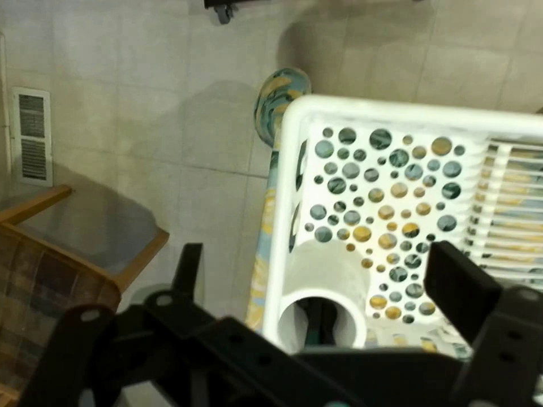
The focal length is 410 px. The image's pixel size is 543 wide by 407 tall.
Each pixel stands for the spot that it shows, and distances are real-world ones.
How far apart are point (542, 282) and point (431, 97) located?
0.785 m

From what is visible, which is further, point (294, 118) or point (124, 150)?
point (124, 150)

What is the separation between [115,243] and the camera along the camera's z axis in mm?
1482

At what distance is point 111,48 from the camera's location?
1.279 meters

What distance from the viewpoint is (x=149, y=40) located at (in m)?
1.258

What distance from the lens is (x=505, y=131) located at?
442 millimetres

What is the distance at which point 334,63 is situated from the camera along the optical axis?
122.5cm

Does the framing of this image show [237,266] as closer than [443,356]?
No

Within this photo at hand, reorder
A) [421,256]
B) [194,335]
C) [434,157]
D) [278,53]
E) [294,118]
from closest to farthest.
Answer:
[194,335], [294,118], [434,157], [421,256], [278,53]

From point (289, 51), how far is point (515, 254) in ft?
2.882

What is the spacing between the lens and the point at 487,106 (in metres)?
1.232

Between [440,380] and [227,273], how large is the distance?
1.397 m

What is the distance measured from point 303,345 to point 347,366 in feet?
1.583

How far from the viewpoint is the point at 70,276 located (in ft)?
3.299

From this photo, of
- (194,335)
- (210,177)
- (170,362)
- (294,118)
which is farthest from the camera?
(210,177)

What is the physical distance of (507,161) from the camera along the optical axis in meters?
0.512

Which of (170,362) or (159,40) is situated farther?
(159,40)

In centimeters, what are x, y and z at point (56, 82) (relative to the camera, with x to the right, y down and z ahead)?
(-71.4, -40.1, 133.1)

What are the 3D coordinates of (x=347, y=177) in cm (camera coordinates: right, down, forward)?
(9.7, -3.4, 54.2)

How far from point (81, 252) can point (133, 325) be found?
1559 millimetres

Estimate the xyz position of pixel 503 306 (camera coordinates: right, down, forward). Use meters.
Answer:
(0.061, 0.027, 0.115)

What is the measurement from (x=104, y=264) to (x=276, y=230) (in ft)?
4.072

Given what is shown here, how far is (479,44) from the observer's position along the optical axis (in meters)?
1.191
